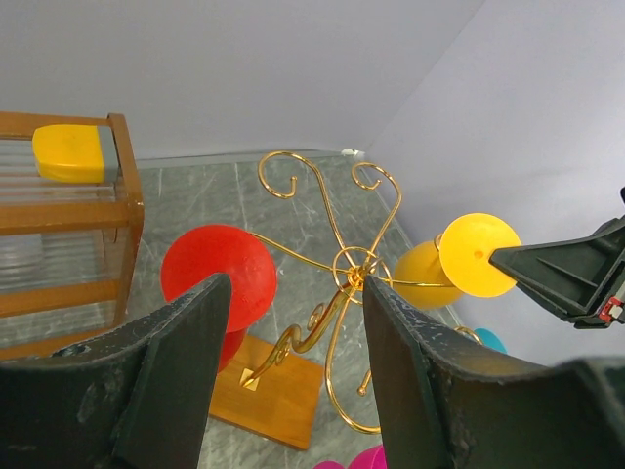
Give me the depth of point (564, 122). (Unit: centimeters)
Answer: 64.6 cm.
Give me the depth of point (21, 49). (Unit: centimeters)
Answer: 45.0 cm.
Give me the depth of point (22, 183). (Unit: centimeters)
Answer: 26.5 cm.
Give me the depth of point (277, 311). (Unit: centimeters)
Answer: 63.3 cm.
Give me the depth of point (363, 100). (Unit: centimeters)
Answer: 82.3 cm.
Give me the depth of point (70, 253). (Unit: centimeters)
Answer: 50.7 cm.
